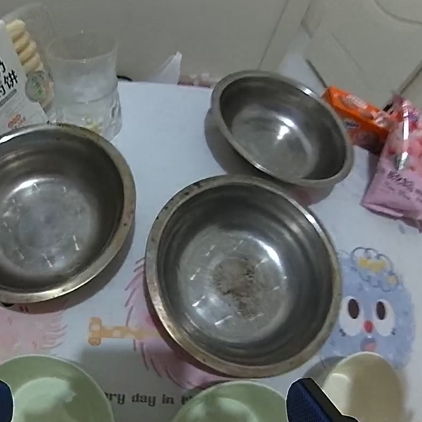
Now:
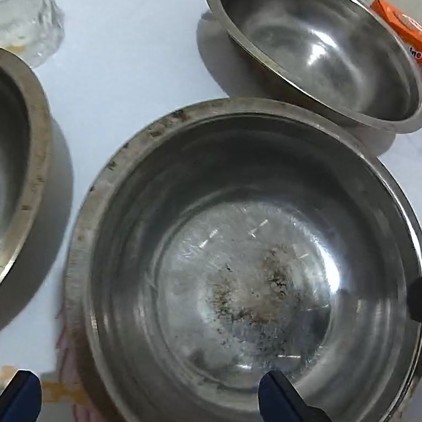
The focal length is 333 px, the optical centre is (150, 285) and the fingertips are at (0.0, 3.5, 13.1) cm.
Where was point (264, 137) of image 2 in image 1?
[242, 195]
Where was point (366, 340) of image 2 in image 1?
[302, 306]
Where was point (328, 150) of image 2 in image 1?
[276, 201]
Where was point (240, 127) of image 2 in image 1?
[229, 190]
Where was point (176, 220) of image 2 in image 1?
[192, 239]
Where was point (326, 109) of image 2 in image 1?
[278, 180]
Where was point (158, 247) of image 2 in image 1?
[182, 254]
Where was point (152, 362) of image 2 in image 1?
[181, 311]
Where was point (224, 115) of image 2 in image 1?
[220, 184]
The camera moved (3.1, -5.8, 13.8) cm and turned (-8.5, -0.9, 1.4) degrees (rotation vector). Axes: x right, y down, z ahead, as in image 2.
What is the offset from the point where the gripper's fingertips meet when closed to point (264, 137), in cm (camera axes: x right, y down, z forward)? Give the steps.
In image 1: (242, 195)
Lens distortion: too large to triangulate
Depth by eye ≈ 14.9 cm
Right of the camera ≈ 5.7 cm
Down from the camera ≈ -7.5 cm
Offset = (right, down, depth) - fingertips = (5.7, -7.5, 14.9) - (0.0, 3.5, 13.1) = (5.7, -11.0, 1.8) cm
Between the fingers? no
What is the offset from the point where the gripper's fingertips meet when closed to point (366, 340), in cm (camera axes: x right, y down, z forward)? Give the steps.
In image 1: (302, 306)
Lens distortion: too large to triangulate
Depth by eye ≈ 15.7 cm
Right of the camera ≈ 12.1 cm
Down from the camera ≈ 3.0 cm
Offset = (right, down, depth) - fingertips = (12.1, 3.0, 15.7) - (0.0, 3.5, 13.1) = (12.1, -0.5, 2.6) cm
Between the fingers? no
